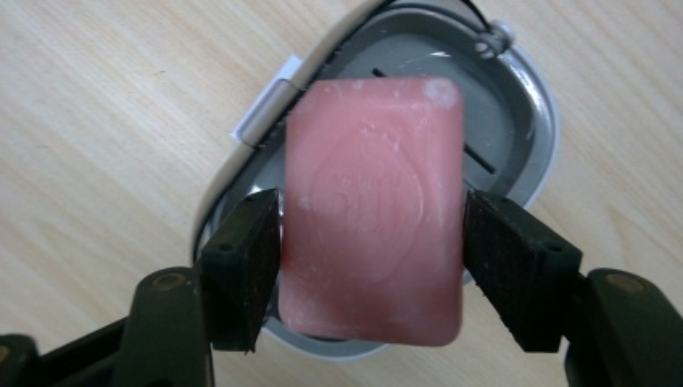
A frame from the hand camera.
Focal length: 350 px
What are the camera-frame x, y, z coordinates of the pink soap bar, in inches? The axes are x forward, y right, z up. [3.6, 0.3, -0.8]
